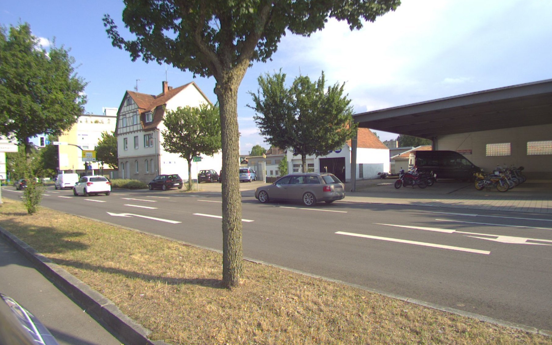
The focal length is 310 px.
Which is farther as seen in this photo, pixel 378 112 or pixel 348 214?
pixel 378 112

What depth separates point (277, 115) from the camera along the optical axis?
18.4m

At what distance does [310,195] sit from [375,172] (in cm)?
2470

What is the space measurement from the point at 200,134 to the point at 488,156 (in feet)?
93.9

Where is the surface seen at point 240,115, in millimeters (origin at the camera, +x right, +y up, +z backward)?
(-375, 588, -3252)

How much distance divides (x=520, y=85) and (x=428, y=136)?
1786 centimetres

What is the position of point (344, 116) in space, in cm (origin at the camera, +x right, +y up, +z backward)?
(392, 309, -1736)

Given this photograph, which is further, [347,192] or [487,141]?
[487,141]

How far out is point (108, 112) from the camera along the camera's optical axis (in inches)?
2919

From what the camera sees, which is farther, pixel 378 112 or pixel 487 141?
pixel 487 141

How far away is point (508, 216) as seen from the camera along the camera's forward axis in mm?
9869

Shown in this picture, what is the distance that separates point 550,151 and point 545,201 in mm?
21230

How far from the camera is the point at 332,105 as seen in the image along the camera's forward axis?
52.5 feet

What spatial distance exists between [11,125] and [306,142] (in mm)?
12844

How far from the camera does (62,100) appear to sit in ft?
32.6

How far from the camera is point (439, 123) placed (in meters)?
23.6

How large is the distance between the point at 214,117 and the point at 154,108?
15398 mm

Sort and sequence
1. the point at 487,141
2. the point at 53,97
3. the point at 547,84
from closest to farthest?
the point at 53,97 → the point at 547,84 → the point at 487,141

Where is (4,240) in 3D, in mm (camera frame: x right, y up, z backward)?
(-6179, -1502, -6913)

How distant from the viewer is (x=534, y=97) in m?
17.1

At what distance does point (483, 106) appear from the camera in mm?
18501

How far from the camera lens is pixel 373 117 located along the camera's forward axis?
18.8 metres

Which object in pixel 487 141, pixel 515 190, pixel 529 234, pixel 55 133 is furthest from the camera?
pixel 487 141
